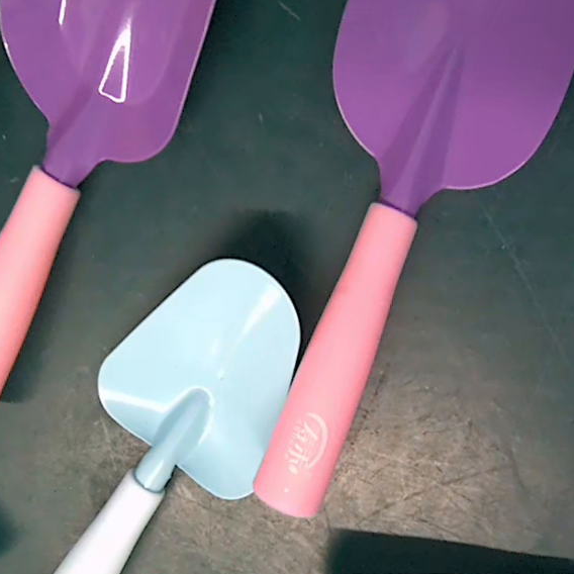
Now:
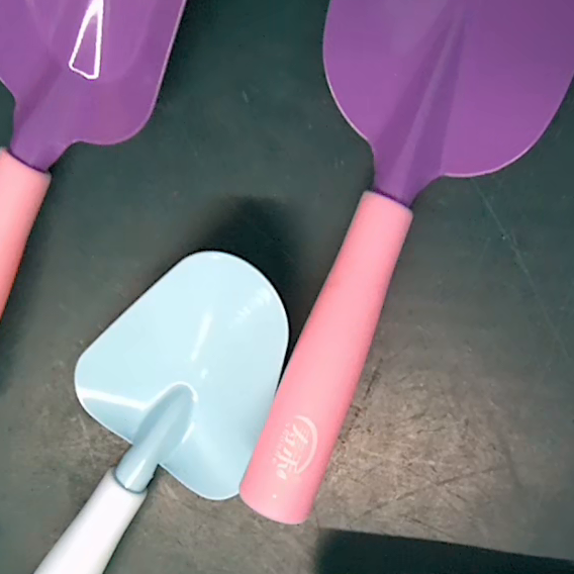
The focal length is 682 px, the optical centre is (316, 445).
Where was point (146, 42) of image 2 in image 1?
[169, 68]
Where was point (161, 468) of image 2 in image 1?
[178, 469]
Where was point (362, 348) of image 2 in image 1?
[370, 350]
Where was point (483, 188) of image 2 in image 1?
[483, 200]
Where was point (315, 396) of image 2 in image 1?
[325, 396]
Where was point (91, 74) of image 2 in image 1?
[119, 97]
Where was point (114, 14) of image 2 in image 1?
[141, 43]
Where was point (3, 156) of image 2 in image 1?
[36, 173]
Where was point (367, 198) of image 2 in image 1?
[374, 209]
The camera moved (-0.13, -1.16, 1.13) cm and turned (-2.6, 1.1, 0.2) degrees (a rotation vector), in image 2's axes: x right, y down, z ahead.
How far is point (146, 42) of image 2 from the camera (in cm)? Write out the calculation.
Match in image 1: (169, 68)
Lens distortion: small, but non-square pixels can throw off triangulation
Estimated depth ≈ 20.2 cm
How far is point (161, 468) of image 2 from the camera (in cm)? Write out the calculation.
Match in image 1: (178, 469)
Lens distortion: small
Without the rotation = (178, 469) rotated by (2.6, -1.1, -0.2) degrees = (164, 439)
Disparity in y = 439 − 468 = -29 px
Pixels from centre = 439 − 445 = -6 px
Depth = (focal length × move down − pixels from centre × move ahead) / disparity = (682 × (-1.16) − (-6) × 1.13) / (-29) = (-791.12 − (-6.78)) / (-29) = -784.34 / (-29) = 27.0 cm
